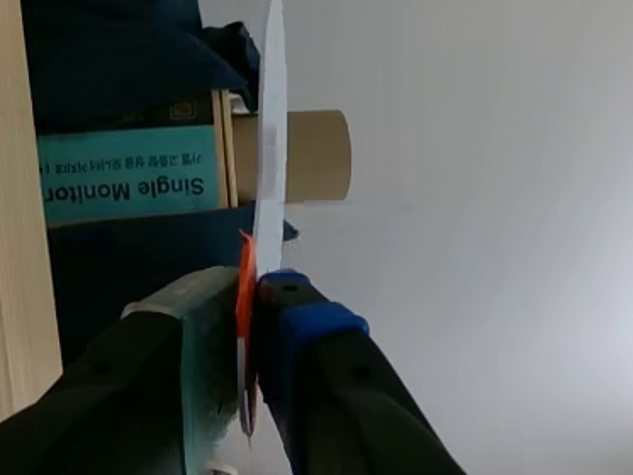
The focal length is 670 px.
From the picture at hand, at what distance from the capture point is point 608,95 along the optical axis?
108.7cm

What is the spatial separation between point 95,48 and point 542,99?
815 millimetres

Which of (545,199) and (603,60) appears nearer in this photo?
(603,60)

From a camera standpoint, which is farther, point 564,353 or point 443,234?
point 564,353

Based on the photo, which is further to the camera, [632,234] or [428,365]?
[428,365]

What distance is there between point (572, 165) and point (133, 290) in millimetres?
938

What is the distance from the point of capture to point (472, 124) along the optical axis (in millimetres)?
1127

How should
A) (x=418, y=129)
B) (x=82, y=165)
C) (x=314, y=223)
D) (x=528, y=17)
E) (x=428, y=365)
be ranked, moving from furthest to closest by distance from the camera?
(x=428, y=365), (x=314, y=223), (x=418, y=129), (x=528, y=17), (x=82, y=165)

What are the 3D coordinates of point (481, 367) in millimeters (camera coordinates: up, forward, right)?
(-347, 1756, 439)

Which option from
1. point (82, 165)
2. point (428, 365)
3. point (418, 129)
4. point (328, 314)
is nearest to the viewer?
point (328, 314)

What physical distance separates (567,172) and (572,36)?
11.25 inches

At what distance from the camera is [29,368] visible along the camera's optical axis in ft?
1.28

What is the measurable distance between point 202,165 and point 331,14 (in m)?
0.54

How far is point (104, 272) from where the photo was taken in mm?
484

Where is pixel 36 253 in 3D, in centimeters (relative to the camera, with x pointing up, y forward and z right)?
(-1.0, 41.0, -17.4)

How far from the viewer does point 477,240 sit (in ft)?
4.45

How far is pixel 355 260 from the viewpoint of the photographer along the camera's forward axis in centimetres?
140.2

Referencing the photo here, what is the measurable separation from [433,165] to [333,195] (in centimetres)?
66.2

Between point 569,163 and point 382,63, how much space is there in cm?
40.7

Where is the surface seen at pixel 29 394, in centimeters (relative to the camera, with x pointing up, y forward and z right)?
(-9.3, 38.8, -17.1)

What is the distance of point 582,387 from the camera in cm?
184.1

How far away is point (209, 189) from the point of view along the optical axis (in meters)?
0.52

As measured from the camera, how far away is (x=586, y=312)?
1.56 meters
